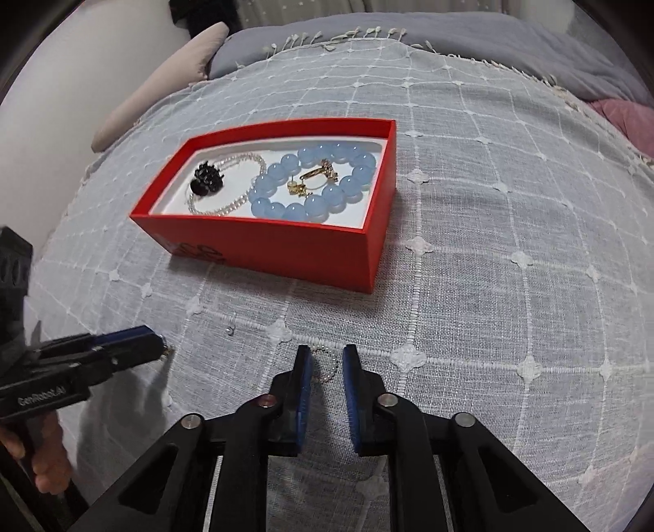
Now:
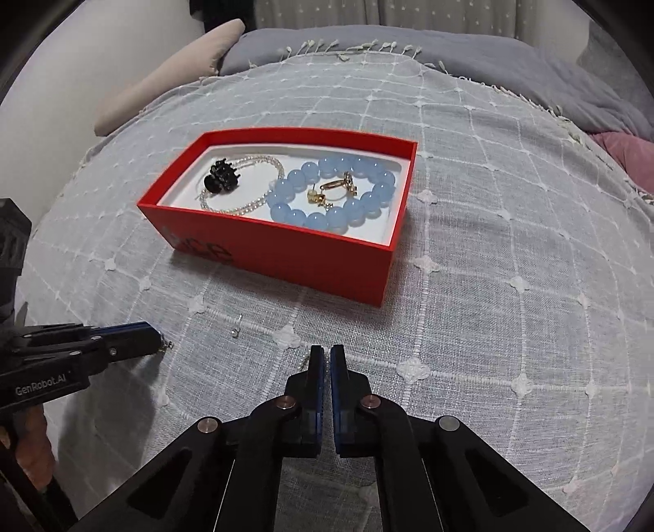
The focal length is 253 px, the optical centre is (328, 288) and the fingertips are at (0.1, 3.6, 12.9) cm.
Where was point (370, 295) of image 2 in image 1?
[358, 282]
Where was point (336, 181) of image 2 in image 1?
[316, 169]
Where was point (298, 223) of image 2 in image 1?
[278, 216]
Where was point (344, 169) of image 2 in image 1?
[323, 156]
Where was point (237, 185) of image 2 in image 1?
[222, 185]
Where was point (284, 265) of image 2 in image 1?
[270, 260]
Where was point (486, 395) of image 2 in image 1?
[489, 381]
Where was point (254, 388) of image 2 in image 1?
[250, 384]
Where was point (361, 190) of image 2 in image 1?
[340, 176]
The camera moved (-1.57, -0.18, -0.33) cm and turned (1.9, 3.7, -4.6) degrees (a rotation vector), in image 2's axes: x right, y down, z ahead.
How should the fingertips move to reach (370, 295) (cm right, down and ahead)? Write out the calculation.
Match in image 1: (358, 282)
Lens distortion: small
Corrected for the turn = (358, 282) rotated by (-1.9, -3.7, 4.6) degrees = (342, 292)
Shift in x = 342 - 370 = -28 px
Pixels from centre = 342 - 328 = 14 px
Depth = (focal length × move right - pixels from centre × move ahead) / shift = (253 × (-1.57) - 14 × (-0.33)) / (-28) = (-397.21 - (-4.62)) / (-28) = -392.59 / (-28) = 14.0 cm
Right of the camera = (x - centre x) × depth / focal length = (370 - 328) × 14.0 / 253 = 2.3 cm
Down from the camera = (y - centre y) × depth / focal length = (295 - 288) × 14.0 / 253 = 0.4 cm
From the fingertips = (right, down, depth) - fingertips = (2.3, 0.4, 14.0) - (0.1, 3.6, 12.9) = (2.2, -3.2, 1.1) cm
Between the fingers? no
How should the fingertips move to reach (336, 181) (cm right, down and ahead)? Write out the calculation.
Match in image 1: (316, 169)
Lens distortion: small
Corrected for the turn = (316, 169) rotated by (-1.9, -3.7, 4.6) degrees = (309, 177)
Shift in x = 309 - 336 = -27 px
Pixels from centre = 309 - 328 = -19 px
Depth = (focal length × move right - pixels from centre × move ahead) / shift = (253 × (-1.57) - (-19) × (-0.33)) / (-27) = (-397.21 - 6.27) / (-27) = -403.48 / (-27) = 14.9 cm
Right of the camera ≈ 0.5 cm
Down from the camera ≈ -6.8 cm
From the fingertips = (right, down, depth) - fingertips = (0.5, -6.8, 14.9) - (0.1, 3.6, 12.9) = (0.4, -10.4, 2.0) cm
Between the fingers? no
